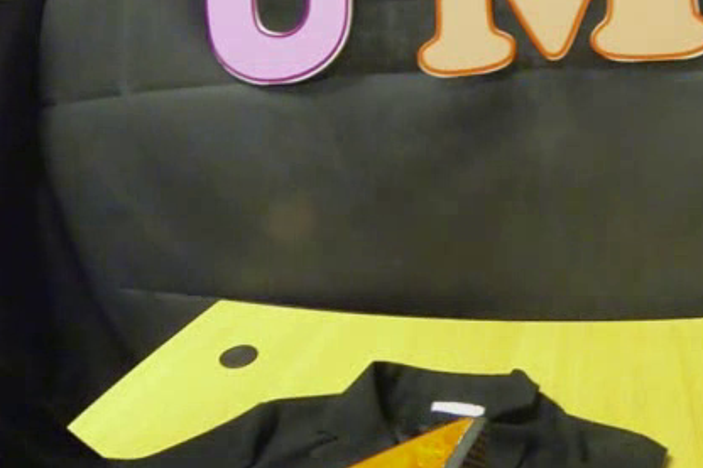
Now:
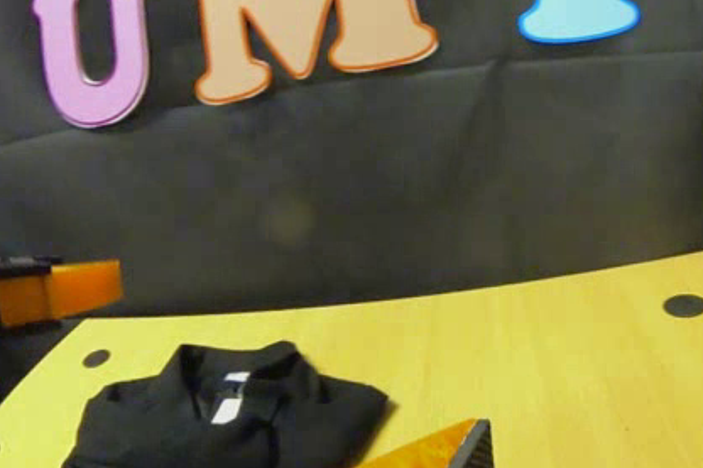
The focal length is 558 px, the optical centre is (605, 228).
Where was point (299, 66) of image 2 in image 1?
[553, 45]
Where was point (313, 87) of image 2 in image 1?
[560, 71]
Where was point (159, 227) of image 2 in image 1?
[339, 209]
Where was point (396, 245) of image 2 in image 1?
[634, 260]
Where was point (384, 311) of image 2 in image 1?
[619, 334]
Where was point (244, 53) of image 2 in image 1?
[485, 20]
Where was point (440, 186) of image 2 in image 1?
[698, 200]
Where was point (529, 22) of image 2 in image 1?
out of view
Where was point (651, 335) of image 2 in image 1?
out of view
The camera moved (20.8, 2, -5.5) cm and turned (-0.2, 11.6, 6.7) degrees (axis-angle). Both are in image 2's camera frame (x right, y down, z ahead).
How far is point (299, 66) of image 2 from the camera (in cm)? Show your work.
In image 1: (553, 45)
Lens distortion: too large to triangulate
Depth: about 66.6 cm
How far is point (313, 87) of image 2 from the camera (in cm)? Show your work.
In image 1: (560, 71)
Lens distortion: too large to triangulate
Depth: about 68.1 cm
